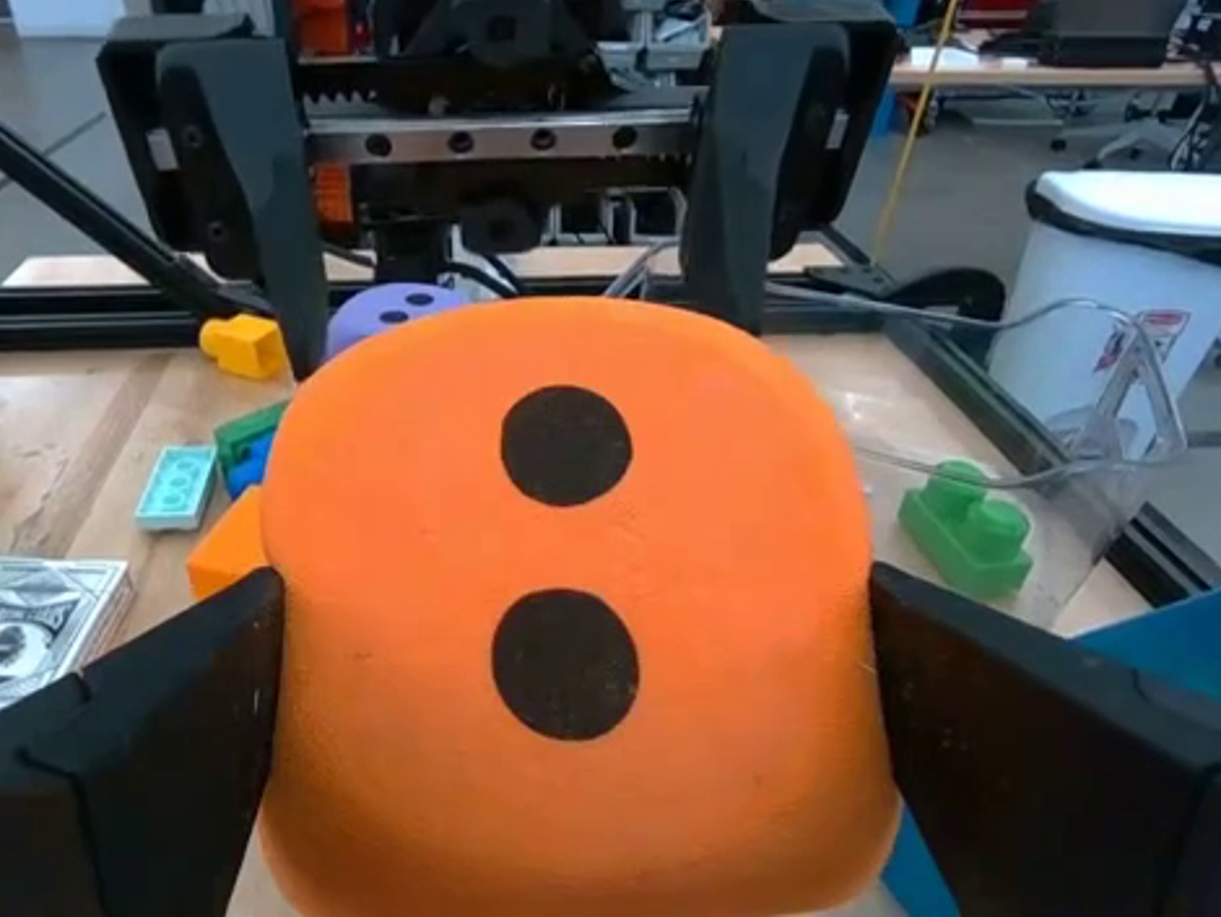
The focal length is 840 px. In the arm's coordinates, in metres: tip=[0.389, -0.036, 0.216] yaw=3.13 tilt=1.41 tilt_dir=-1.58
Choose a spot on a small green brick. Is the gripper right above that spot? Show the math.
Small green brick: pixel (967, 528)
Where the gripper would land: (567, 593)
Offset right in the picture ≈ 0.215 m
Offset up in the picture ≈ 0.240 m
Picture right, in the arm's axes = (cos(yaw), sin(yaw)) = (cos(3.13), sin(3.13)) = (-1.000, 0.012)
Picture up, in the arm's axes = (-sin(yaw), cos(yaw)) = (-0.012, -1.000)
Move = offset right × picture right + offset up × picture up = 0.215 × (-1.000, 0.012) + 0.240 × (-0.012, -1.000) = (-0.218, -0.237) m
Goal = tip + move = (0.389, -0.036) + (-0.218, -0.237) = (0.171, -0.273) m
Length of the move = √((-0.218)² + (-0.237)²) = 0.322 m
Lined up (within 0.02 m)? 0.322 ≥ 0.02, so no
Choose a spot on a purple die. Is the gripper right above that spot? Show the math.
Purple die: pixel (396, 297)
Where the gripper would land: (567, 593)
Offset right in the picture ≈ -0.066 m
Offset up in the picture ≈ 0.397 m
Picture right, in the arm's axes = (cos(yaw), sin(yaw)) = (cos(3.13), sin(3.13)) = (-1.000, 0.012)
Picture up, in the arm's axes = (-sin(yaw), cos(yaw)) = (-0.012, -1.000)
Move = offset right × picture right + offset up × picture up = -0.066 × (-1.000, 0.012) + 0.397 × (-0.012, -1.000) = (0.061, -0.398) m
Goal = tip + move = (0.389, -0.036) + (0.061, -0.398) = (0.450, -0.434) m
Length of the move = √(0.061² + (-0.398)²) = 0.403 m
Lined up (within 0.02 m)? 0.403 ≥ 0.02, so no
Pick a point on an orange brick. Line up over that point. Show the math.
Orange brick: pixel (229, 554)
Where the gripper would land: (567, 593)
Offset right in the picture ≈ -0.130 m
Offset up in the picture ≈ 0.226 m
Picture right, in the arm's axes = (cos(yaw), sin(yaw)) = (cos(3.13), sin(3.13)) = (-1.000, 0.012)
Picture up, in the arm's axes = (-sin(yaw), cos(yaw)) = (-0.012, -1.000)
Move = offset right × picture right + offset up × picture up = -0.130 × (-1.000, 0.012) + 0.226 × (-0.012, -1.000) = (0.127, -0.228) m
Goal = tip + move = (0.389, -0.036) + (0.127, -0.228) = (0.516, -0.264) m
Length of the move = √(0.127² + (-0.228)²) = 0.261 m
Lined up before the move (within 0.02 m)? 0.261 ≥ 0.02, so no
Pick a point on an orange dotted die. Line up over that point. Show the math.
Orange dotted die: pixel (580, 746)
Where the gripper would land: (567, 593)
Offset right in the picture ≈ 0.000 m
Offset up in the picture ≈ -0.023 m
Picture right, in the arm's axes = (cos(yaw), sin(yaw)) = (cos(3.13), sin(3.13)) = (-1.000, 0.012)
Picture up, in the arm's axes = (-sin(yaw), cos(yaw)) = (-0.012, -1.000)
Move = offset right × picture right + offset up × picture up = 0.000 × (-1.000, 0.012) + (-0.023) × (-0.012, -1.000) = (0.000, 0.023) m
Goal = tip + move = (0.389, -0.036) + (0.000, 0.023) = (0.389, -0.013) m
Length of the move = √(0.000² + 0.023²) = 0.023 m
Lined up before the move (within 0.02 m)? 0.023 ≥ 0.02, so no
